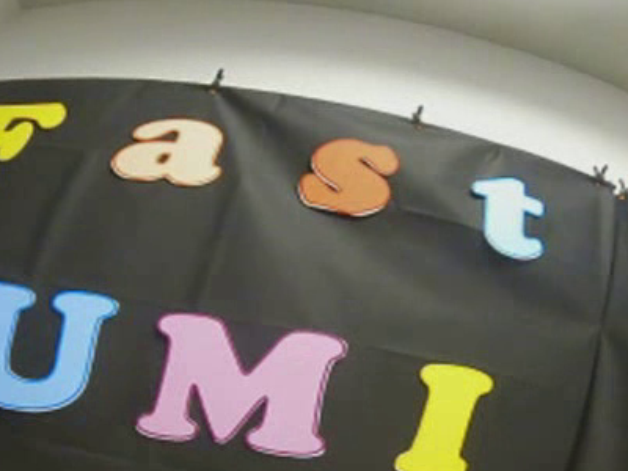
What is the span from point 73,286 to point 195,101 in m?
0.537

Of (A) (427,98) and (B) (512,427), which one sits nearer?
(B) (512,427)

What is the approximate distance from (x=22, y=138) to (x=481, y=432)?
1.237 meters

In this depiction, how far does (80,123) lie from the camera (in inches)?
38.79

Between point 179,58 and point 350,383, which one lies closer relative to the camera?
point 350,383

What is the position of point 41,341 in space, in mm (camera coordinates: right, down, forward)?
(-528, 187, 791)

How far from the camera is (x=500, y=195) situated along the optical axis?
3.350 feet

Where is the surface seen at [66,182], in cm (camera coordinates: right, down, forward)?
(-51.5, -17.6, 91.7)

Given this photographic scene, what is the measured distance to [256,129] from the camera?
3.315ft

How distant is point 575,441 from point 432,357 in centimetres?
41.2

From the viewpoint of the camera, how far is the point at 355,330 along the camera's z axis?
0.858m

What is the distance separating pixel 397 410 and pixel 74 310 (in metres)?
0.656

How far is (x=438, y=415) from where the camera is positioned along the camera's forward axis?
0.817 m

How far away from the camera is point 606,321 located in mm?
936

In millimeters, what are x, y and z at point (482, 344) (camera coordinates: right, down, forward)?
(336, 229, 882)

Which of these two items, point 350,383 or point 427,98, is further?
point 427,98

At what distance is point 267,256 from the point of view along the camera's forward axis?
891mm

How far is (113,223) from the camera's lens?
89.4 cm

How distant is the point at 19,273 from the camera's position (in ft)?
2.759

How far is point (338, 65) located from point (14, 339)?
1.045m

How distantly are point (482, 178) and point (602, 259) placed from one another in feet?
1.193
